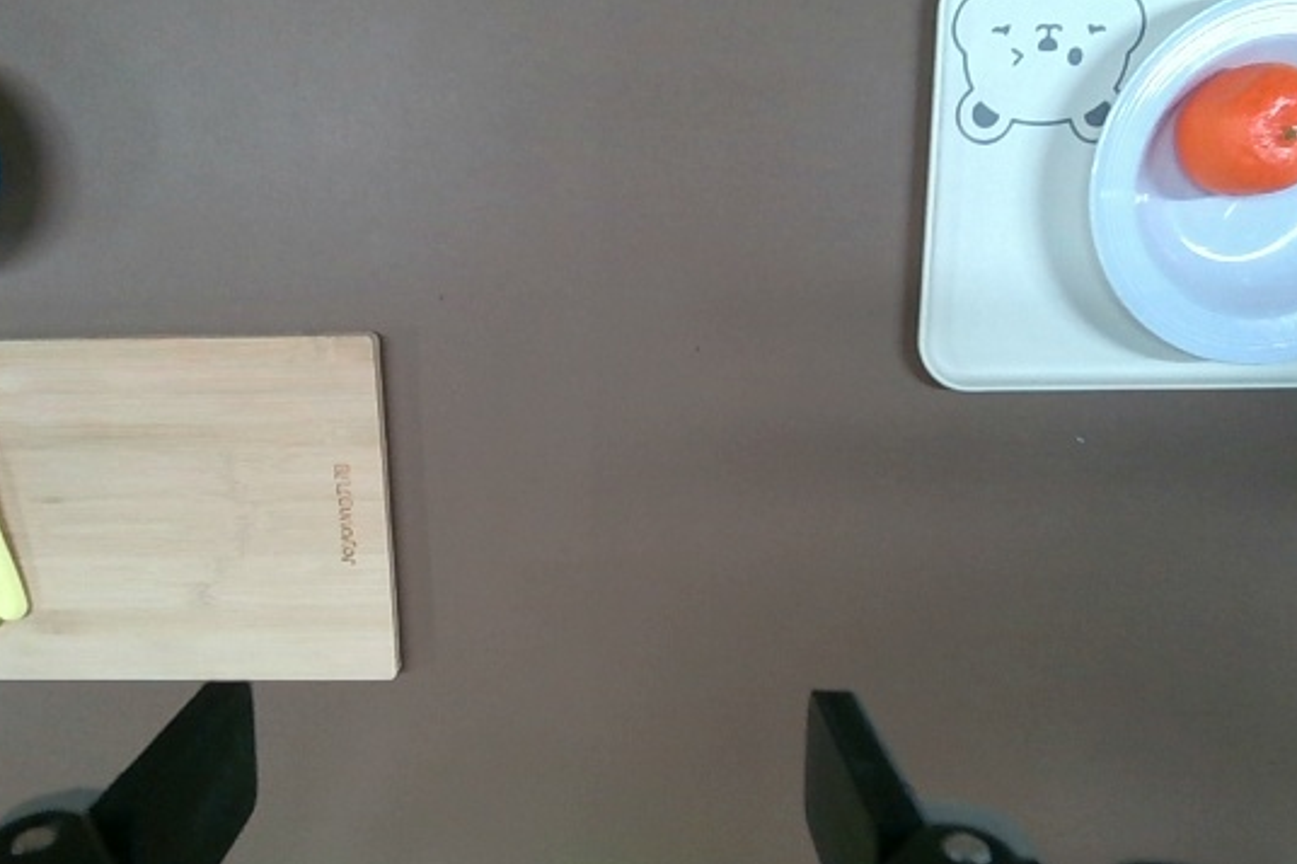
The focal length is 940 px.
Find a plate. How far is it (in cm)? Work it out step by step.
Pixel: (1230, 279)
Edges: (1223, 1), (1223, 361)
Size in pixels = 361 − 1 = 360 px
Actual size ≈ 21.9 cm
Distance from the camera = focal length × actual size / size in pixels = 940 × 21.9 / 360 = 57.2 cm
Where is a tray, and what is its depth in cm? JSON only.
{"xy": [1022, 310], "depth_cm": 59.4}
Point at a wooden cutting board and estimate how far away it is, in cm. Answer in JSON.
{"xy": [192, 485], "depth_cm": 61.5}
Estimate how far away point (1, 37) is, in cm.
56.9
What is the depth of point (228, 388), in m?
0.601
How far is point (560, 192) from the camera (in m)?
0.586
